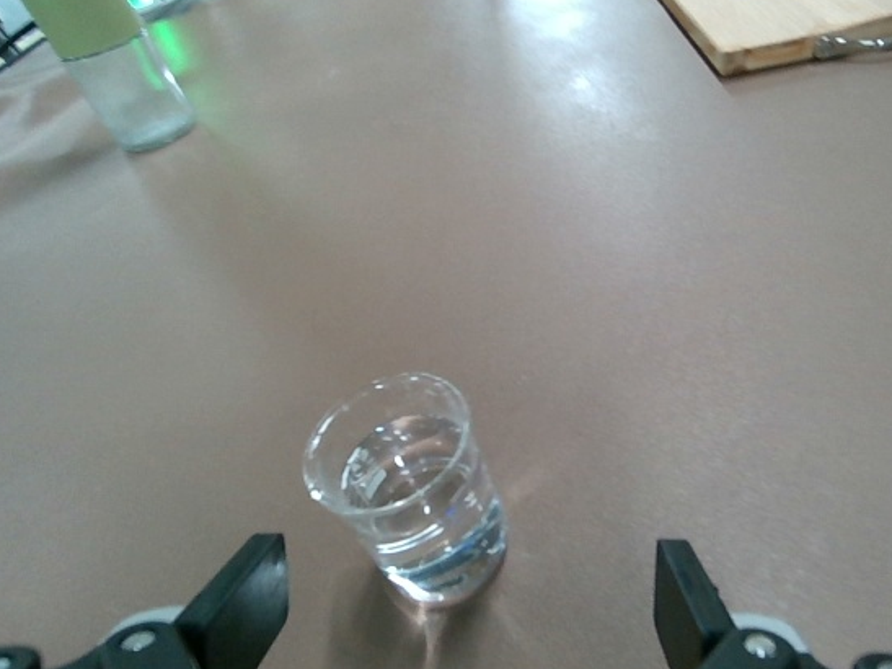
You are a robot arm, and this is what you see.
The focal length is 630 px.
gripper-frame offset to the cup at [392, 457] = left by 3.0 cm / up by 1.0 cm / forward by 4.5 cm
